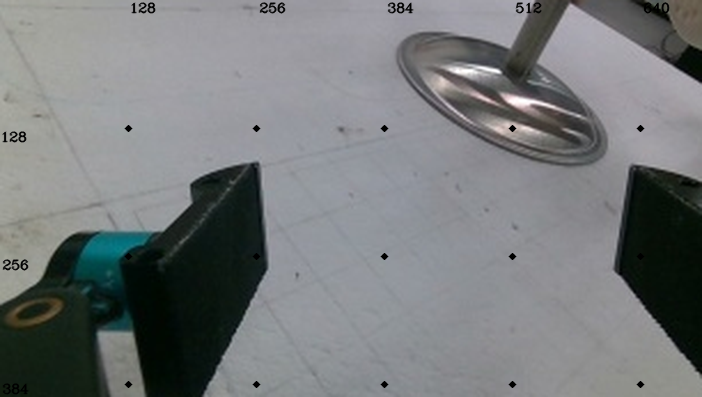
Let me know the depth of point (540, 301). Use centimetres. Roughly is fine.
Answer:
18 centimetres
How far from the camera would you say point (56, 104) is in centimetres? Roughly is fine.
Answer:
18 centimetres
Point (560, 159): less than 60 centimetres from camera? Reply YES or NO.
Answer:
YES
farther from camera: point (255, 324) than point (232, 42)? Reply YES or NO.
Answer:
NO
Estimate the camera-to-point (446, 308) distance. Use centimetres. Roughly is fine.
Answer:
17 centimetres
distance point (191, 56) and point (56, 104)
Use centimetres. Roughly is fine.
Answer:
7 centimetres
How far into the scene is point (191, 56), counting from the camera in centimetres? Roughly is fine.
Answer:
24 centimetres
